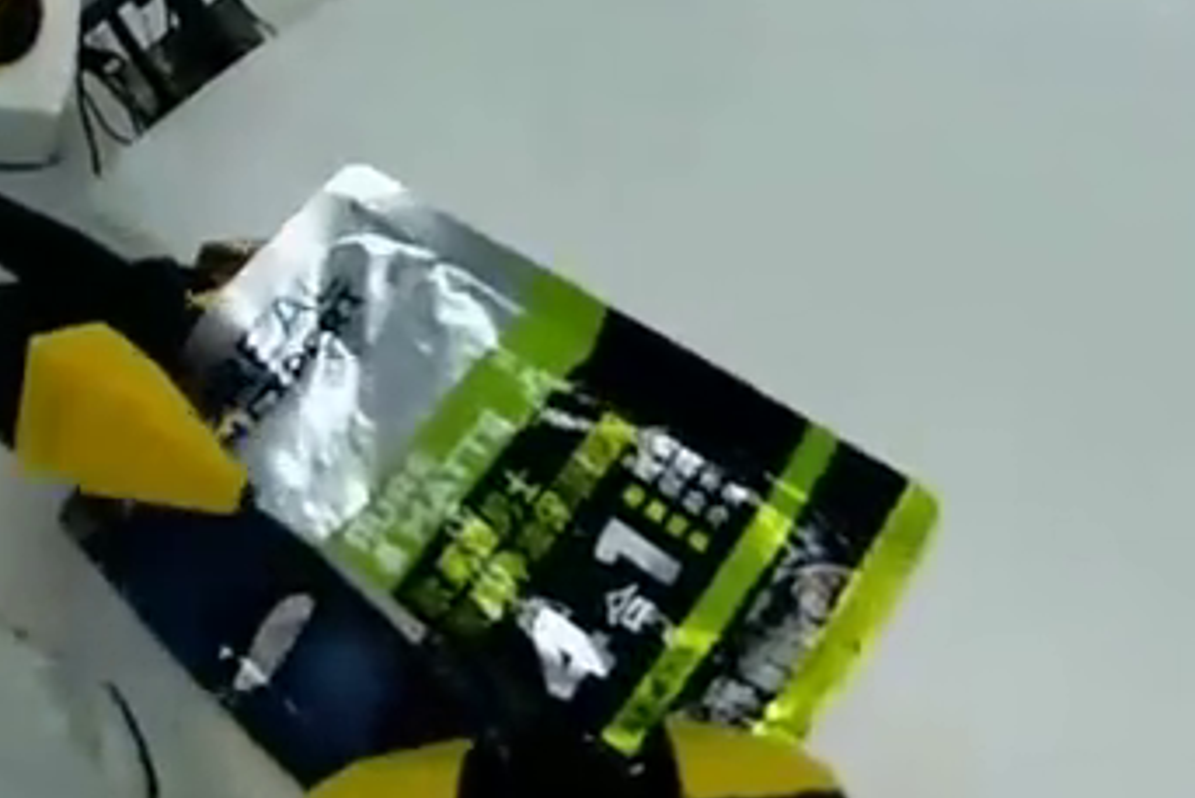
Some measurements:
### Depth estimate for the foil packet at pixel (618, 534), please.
The camera is 5.1in from the foil packet at pixel (618, 534).

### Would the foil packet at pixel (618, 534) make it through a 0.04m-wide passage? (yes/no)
no

